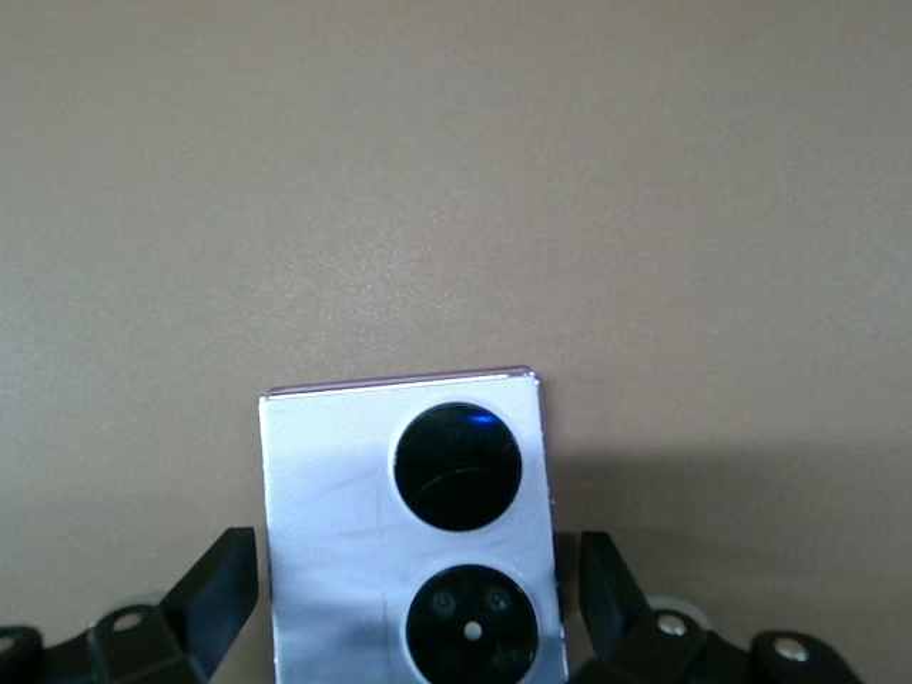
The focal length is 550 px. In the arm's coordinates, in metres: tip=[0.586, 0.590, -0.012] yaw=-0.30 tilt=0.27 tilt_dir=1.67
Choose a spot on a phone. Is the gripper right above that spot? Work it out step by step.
Phone: at (335, 542)
Where the gripper would land: (423, 544)
Offset right in the image ≈ -0.017 m
Offset up in the image ≈ 0.007 m
Image right, in the arm's axes = (cos(yaw), sin(yaw)) = (cos(-0.30), sin(-0.30)) = (0.955, -0.296)
Image up, in the arm's axes = (-sin(yaw), cos(yaw)) = (0.296, 0.955)
Move = offset right × image right + offset up × image up = -0.017 × (0.955, -0.296) + 0.007 × (0.296, 0.955) = (-0.014, 0.012) m
Goal = tip + move = (0.586, 0.590) + (-0.014, 0.012) = (0.572, 0.602) m
Length of the move = √((-0.014)² + 0.012²) = 0.018 m
Lined up (within 0.02 m)? 0.018 < 0.02, so yes
